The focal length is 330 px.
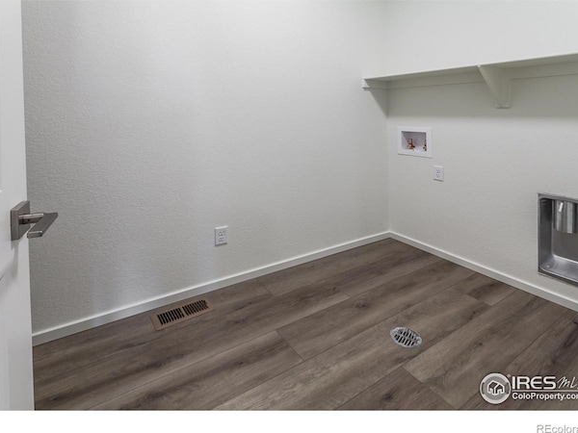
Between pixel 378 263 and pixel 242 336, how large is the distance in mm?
1262

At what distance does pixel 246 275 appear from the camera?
7.67 ft

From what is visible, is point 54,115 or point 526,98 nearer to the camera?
point 54,115

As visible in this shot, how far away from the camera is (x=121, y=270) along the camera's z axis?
6.20ft

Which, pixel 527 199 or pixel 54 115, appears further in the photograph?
pixel 527 199

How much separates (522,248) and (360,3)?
6.88ft

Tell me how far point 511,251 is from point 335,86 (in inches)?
65.7

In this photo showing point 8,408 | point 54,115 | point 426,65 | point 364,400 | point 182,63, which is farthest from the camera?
point 426,65

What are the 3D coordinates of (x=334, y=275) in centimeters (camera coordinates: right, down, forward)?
(33, 42, 238)

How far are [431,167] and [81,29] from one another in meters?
2.38

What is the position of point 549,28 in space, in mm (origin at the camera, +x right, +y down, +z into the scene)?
(1412, -1020, 1803)

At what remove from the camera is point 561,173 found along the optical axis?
186 centimetres

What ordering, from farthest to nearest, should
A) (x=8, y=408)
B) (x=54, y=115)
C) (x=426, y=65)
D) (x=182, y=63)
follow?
(x=426, y=65)
(x=182, y=63)
(x=54, y=115)
(x=8, y=408)

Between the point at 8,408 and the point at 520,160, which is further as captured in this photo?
the point at 520,160

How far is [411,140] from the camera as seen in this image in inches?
110

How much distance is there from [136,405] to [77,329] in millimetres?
731

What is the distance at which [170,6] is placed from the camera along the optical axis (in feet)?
5.95

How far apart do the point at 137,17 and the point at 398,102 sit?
78.5 inches

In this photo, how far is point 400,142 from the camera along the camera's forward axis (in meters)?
2.81

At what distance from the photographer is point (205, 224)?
2127mm

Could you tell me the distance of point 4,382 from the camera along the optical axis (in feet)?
2.30

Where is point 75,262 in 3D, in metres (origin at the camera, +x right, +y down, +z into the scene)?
(-1.12, 0.24, 1.75)

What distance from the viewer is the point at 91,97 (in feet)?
5.52
